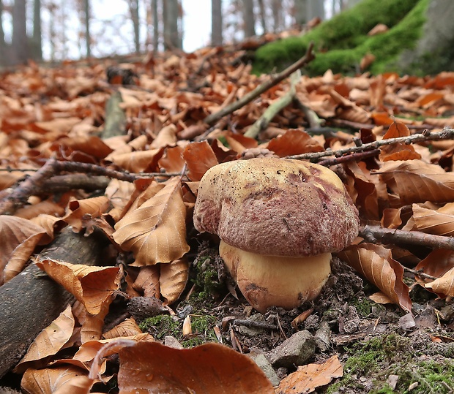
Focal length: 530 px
Q1. Straight-line distance, the small stone at (x=294, y=350) to the beech leaf at (x=155, y=227)? A rough figure will do. Reply in plain English.
A1. Straight-line distance, the small stone at (x=294, y=350) to the beech leaf at (x=155, y=227): 14cm.

Q2. what's the real distance the mushroom stem at (x=276, y=277) to the mushroom at (x=277, y=226)
A rough figure will do. Answer in a sentence.
A2. The estimated distance from the mushroom at (x=277, y=226) to the mushroom stem at (x=276, y=277) is 4cm.

Q3. I need to know: is the beech leaf at (x=155, y=227) over 60cm from the camera? True or false?
A3. false

Q4. Can you tell how far the mushroom at (x=277, y=226) is from the camera? A rough figure will do. Answer in a sentence.
A4. Looking through the camera, the mushroom at (x=277, y=226) is about 31cm away.

Q5. If you stretched a string from the point at (x=342, y=277) straight to the point at (x=433, y=177), how long would it be? A rough figure will do. Answer in a sentence.
A5. The vector from the point at (x=342, y=277) to the point at (x=433, y=177) has a length of 11cm.

Q6. How far does the camera sit from the small stone at (x=294, y=350)? A rough figure will do. Answer in a sentence.
A6. The small stone at (x=294, y=350) lies at roughly 31cm from the camera.

Q7. Is the mushroom stem at (x=276, y=277) less than 20cm away from where the picture was taken? True or false?
A7. false

